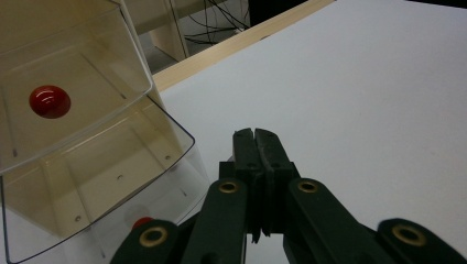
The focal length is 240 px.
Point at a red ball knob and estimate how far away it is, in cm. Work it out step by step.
Pixel: (49, 99)
Edge pixels: (49, 85), (49, 118)
Size in pixels = 118 − 85 = 33 px
Physical size ≈ 1.7 cm
Distance = focal length × physical size / size in pixels = 240 × 1.7 / 33 = 12.4 cm
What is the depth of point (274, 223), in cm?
8.0
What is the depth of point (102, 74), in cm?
21.4
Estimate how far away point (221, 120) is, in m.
0.307
